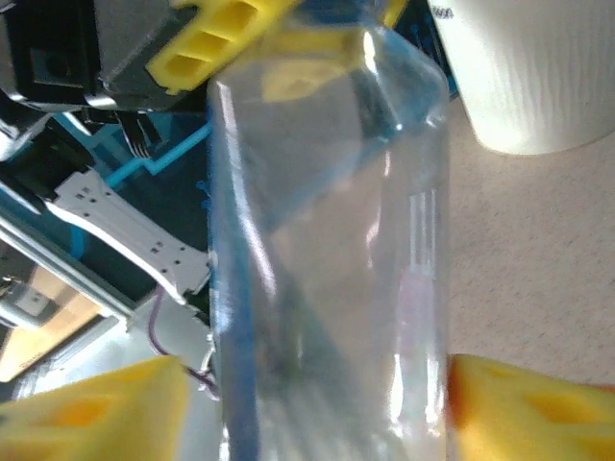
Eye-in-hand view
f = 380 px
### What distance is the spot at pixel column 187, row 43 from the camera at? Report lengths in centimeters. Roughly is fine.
around 9 centimetres

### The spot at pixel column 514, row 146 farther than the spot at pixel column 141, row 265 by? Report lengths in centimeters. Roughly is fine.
around 11 centimetres

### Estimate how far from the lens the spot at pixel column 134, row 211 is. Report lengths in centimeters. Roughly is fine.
around 45 centimetres

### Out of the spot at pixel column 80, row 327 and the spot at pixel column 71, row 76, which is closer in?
the spot at pixel column 71, row 76

